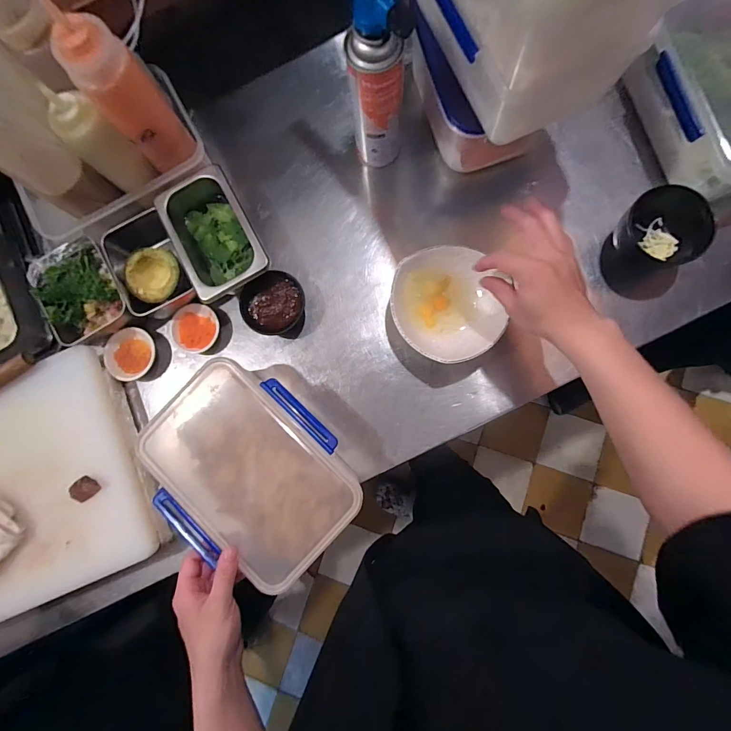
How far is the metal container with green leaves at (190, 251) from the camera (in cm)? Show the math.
Endpoints: (182, 182), (239, 289)
Real span: about 17.4 cm
Span in the image = sqrt((239 - 182)^2 + (289 - 182)^2) = 121 px
Focal length: about 360 px
Depth = focal length * real span / span in the image = 360 * 17.4 / 121 = 51.8 cm
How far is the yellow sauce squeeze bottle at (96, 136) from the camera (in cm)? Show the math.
Endpoints: (37, 83), (143, 187)
Real span: about 18.4 cm
Span in the image = sqrt((143 - 37)^2 + (187 - 83)^2) = 148 px
Depth = focal length * real span / span in the image = 360 * 18.4 / 148 = 44.8 cm
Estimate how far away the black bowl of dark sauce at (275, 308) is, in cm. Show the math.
Endpoints: (272, 270), (272, 336)
Real span: about 9.4 cm
Span in the image = 336 - 270 = 66 px
Depth = focal length * real span / span in the image = 360 * 9.4 / 66 = 51.3 cm
